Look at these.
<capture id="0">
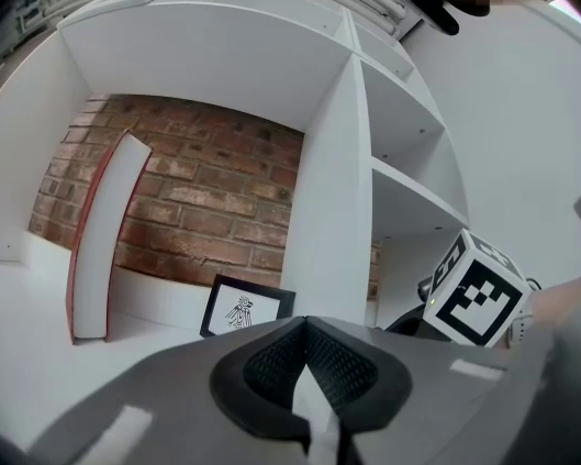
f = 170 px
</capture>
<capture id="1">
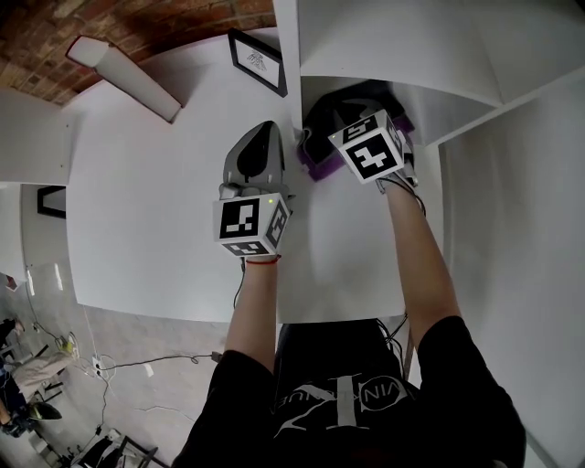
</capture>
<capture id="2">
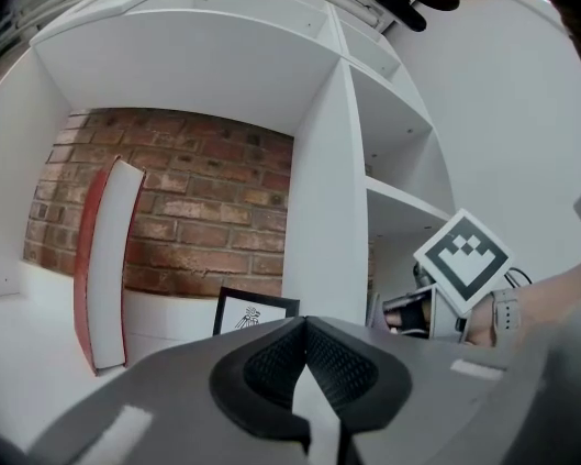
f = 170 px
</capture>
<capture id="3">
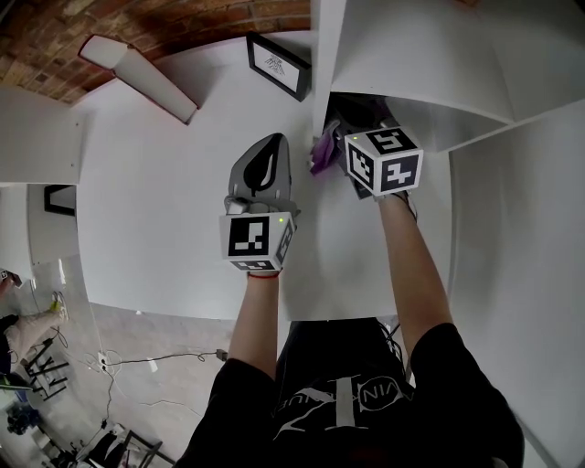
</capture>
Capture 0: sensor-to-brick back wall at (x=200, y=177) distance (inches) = 15.1
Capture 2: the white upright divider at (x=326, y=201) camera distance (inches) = 7.9
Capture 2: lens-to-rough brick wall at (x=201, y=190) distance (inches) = 15.3
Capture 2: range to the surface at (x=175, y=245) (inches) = 13.8
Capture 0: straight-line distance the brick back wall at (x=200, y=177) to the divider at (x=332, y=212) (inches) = 14.3
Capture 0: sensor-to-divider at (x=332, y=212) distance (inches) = 6.6
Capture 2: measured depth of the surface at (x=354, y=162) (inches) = 6.1
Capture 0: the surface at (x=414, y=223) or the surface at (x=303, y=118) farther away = surface at (x=303, y=118)
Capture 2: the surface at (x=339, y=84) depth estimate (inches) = 7.8
